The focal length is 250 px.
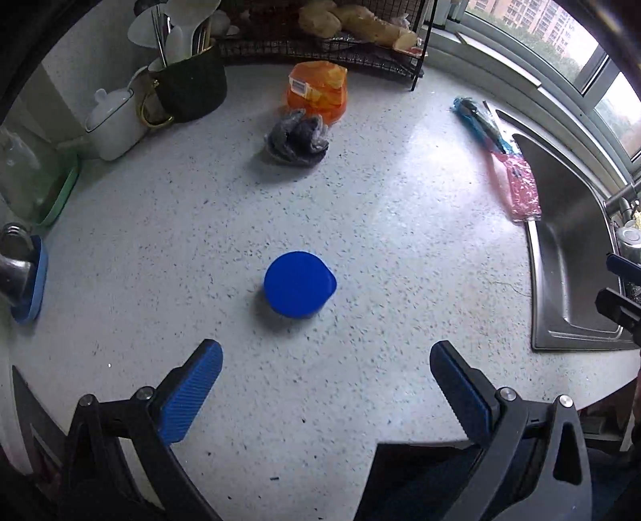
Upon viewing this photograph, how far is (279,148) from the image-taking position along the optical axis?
0.20 meters

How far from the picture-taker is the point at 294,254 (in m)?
0.17

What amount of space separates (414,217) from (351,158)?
0.288 feet

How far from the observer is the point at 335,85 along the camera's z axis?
0.640 ft

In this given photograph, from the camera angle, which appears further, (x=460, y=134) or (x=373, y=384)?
(x=460, y=134)

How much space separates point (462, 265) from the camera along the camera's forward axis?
0.21m

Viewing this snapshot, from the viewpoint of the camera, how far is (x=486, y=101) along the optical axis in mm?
309

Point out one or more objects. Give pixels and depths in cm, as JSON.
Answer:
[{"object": "table", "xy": [401, 257], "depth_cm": 20.4}]

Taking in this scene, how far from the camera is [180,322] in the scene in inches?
6.94

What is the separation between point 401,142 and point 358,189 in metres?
0.10

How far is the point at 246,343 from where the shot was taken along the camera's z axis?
0.577 ft

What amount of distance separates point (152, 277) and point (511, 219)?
0.39m

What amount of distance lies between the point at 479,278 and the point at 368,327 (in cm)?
12.3

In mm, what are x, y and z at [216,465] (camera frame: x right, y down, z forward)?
(-89, 164, 140)

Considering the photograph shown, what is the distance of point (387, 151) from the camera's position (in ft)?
0.79

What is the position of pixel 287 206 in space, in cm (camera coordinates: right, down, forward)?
(-3.2, -5.5, 21.2)

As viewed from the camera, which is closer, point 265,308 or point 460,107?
point 265,308
